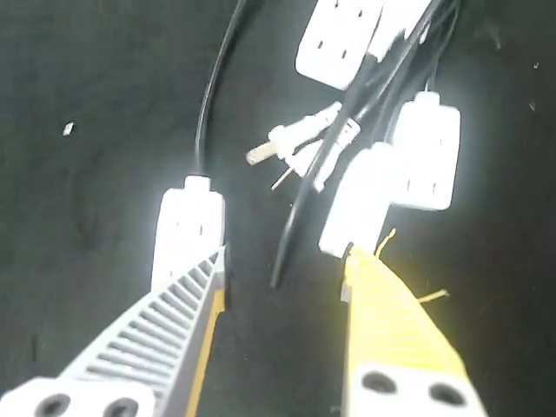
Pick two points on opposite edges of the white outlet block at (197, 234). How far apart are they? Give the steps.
Real span ≈ 3.2 cm
Edge pixels: (156, 231), (222, 236)
Span in the image = √((222 - 156)² + (236 - 231)²) = 66 px
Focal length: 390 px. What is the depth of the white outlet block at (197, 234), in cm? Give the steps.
Distance from the camera = focal length × real span / span in the image = 390 × 3.2 / 66 = 18.9 cm
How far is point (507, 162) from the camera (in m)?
0.204
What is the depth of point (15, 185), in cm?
21.2
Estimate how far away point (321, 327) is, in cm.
20.1
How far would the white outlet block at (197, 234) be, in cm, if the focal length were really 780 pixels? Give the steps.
Distance from the camera = focal length × real span / span in the image = 780 × 3.2 / 66 = 37.8 cm
